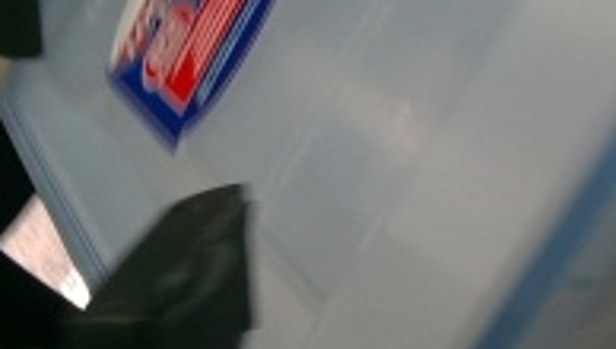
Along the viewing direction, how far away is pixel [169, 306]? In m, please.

0.069 m

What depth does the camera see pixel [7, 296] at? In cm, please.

48.9 cm

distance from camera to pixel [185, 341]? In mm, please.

71 mm

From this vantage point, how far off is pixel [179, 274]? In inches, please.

2.9 in

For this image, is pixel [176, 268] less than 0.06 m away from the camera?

no

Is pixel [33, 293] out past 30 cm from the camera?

yes

